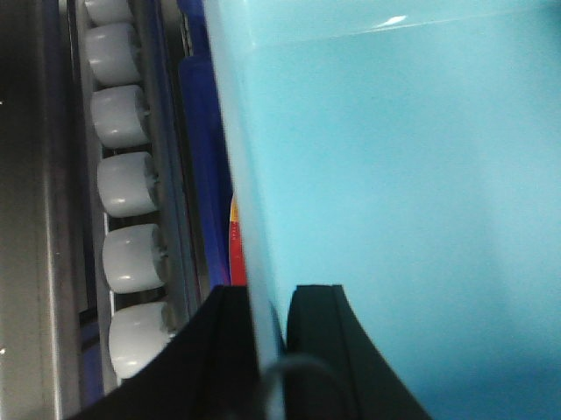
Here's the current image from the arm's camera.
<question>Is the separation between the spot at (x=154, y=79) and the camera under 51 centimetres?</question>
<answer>Yes</answer>
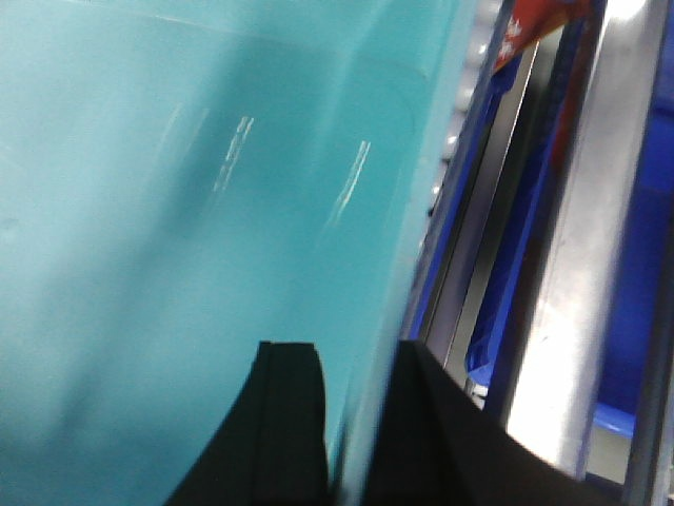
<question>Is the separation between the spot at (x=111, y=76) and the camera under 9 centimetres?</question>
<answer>No</answer>
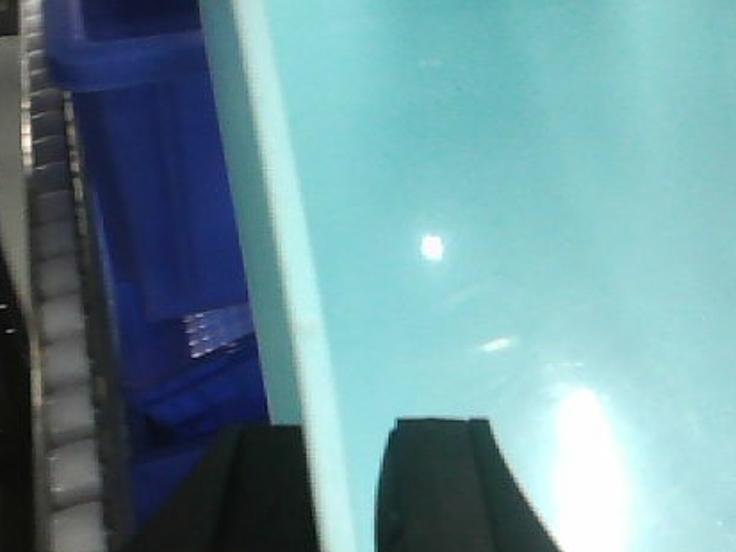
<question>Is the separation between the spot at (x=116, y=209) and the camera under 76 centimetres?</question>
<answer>Yes</answer>
